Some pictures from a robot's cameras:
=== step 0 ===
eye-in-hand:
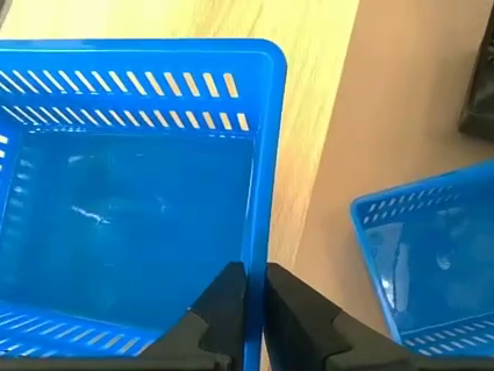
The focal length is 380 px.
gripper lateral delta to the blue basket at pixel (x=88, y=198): left 3.2 inches
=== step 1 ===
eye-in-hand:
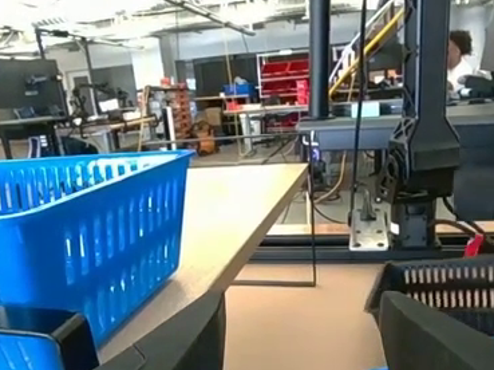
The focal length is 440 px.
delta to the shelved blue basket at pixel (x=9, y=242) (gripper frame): left 3.0 inches, up 0.6 inches, forward 0.2 inches
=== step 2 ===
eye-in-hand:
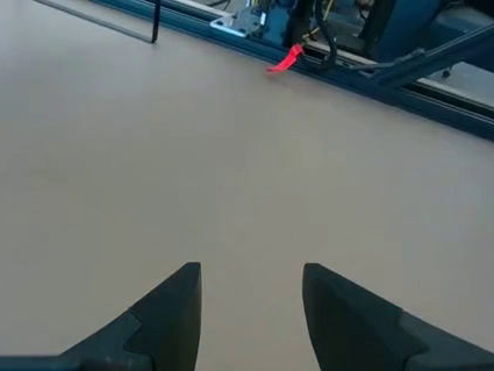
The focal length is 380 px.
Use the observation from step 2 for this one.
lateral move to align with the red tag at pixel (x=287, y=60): right 2.5 inches
